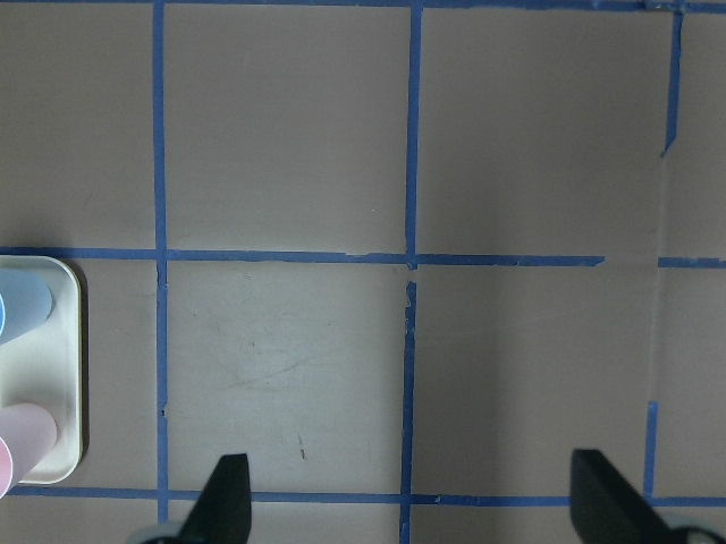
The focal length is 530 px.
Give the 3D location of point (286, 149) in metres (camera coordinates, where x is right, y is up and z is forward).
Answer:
(-0.076, 0.119, 0.500)

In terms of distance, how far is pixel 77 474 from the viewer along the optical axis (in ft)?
1.71

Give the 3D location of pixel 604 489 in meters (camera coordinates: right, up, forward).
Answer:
(0.056, -0.051, 0.125)

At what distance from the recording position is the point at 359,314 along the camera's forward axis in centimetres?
51.0

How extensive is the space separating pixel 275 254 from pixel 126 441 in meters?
0.24

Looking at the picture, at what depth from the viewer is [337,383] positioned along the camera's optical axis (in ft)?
1.69

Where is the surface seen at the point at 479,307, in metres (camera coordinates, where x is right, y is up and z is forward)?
(0.109, -0.032, 0.509)

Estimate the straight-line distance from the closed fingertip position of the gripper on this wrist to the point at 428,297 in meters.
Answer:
0.35

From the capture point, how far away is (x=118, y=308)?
51.0 cm

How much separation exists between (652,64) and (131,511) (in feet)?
2.19

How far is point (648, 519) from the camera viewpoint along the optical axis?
0.364 feet

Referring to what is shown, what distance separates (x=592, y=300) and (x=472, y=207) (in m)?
0.15

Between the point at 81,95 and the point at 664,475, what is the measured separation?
67.5 cm

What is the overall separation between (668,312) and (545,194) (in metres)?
0.17

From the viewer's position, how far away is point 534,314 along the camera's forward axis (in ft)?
1.67

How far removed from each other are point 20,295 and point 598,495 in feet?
1.58

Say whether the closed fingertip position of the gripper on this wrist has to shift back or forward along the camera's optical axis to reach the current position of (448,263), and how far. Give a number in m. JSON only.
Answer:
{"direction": "forward", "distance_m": 0.346}

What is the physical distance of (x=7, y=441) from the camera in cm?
44.0

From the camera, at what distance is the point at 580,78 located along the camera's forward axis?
495mm

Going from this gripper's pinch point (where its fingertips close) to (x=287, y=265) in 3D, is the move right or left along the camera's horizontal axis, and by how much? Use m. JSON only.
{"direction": "left", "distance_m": 0.088}

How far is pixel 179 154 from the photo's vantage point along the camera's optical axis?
0.50 m

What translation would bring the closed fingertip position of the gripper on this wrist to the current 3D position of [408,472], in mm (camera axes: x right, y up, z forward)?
(30, -138, 359)
